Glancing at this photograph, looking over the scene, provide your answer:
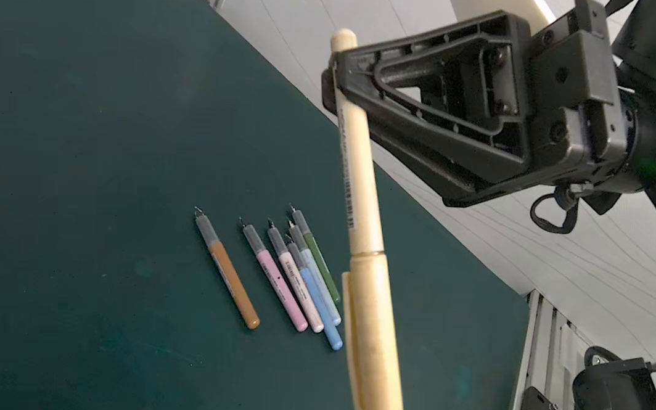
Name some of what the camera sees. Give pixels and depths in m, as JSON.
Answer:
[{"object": "cap", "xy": [377, 353], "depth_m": 0.128}, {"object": "tan pen", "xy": [365, 217], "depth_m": 0.139}, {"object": "bare pens", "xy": [281, 287], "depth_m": 0.388}]

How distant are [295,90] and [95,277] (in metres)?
0.420

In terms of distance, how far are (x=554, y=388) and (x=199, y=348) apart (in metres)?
0.430

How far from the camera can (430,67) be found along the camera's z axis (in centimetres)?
16.6

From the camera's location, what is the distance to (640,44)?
17.9 centimetres

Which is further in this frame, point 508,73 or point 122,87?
point 122,87

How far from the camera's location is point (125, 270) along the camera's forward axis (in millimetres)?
348

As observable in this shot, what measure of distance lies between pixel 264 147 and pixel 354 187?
1.335ft

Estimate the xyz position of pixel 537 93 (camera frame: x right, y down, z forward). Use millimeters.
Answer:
(86, -43, 158)

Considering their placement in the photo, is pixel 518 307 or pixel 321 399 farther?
pixel 518 307

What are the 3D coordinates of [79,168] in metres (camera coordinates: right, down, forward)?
(-0.201, -0.028, 0.394)

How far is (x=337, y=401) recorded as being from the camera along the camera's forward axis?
1.138 ft

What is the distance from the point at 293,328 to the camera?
14.80 inches

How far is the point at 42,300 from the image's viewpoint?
30.9 cm

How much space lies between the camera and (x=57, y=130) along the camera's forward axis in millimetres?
410

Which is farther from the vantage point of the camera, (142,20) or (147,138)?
(142,20)

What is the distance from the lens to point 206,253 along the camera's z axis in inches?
15.39

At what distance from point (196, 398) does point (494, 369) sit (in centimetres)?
32.6
